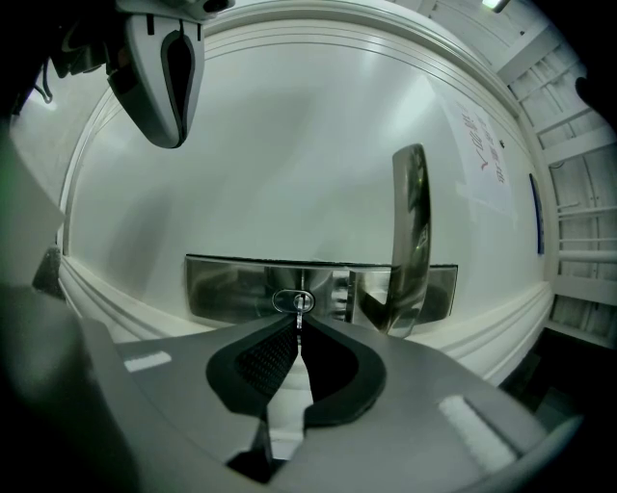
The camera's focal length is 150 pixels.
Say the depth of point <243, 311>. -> Estimated at 13.2 centimetres.
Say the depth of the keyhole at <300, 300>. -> Estimated at 12.9 centimetres.
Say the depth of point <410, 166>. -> Estimated at 7.6 centimetres.
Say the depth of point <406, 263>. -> Estimated at 8.0 centimetres.
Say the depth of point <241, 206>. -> Estimated at 14.4 centimetres.
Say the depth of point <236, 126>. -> Estimated at 14.5 centimetres.
